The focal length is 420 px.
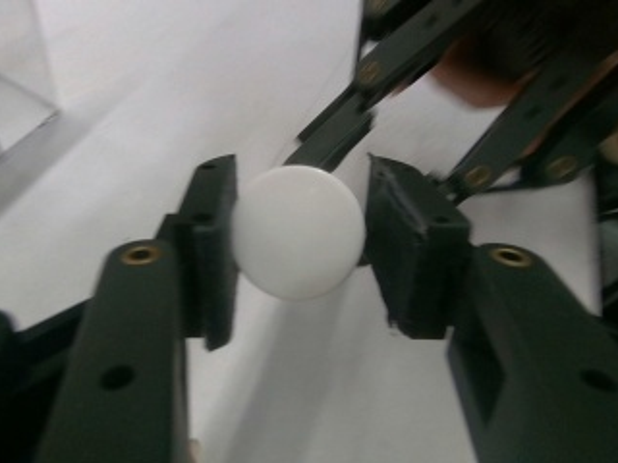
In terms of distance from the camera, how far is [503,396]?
0.209 ft

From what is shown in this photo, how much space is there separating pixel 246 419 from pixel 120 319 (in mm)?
119

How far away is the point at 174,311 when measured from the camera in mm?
63

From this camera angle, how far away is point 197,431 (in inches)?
6.07

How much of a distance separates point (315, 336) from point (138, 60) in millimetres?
197

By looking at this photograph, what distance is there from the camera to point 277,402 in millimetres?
169

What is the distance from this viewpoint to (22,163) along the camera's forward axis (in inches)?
7.48

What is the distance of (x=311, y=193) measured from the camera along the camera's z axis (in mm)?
95

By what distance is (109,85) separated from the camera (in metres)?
0.232

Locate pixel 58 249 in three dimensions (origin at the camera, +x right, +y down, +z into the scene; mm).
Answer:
(-109, 8, 174)

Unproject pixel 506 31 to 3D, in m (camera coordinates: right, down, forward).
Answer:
(0.066, -0.067, 0.146)

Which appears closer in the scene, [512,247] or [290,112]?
[512,247]

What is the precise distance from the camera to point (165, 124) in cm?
23.0

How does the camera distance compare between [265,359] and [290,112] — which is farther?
[290,112]

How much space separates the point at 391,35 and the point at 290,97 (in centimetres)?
14.6

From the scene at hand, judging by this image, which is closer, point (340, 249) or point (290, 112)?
point (340, 249)

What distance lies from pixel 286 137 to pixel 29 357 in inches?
8.09

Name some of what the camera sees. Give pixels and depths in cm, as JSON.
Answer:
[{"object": "round white cap", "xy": [300, 232], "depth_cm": 9.5}]
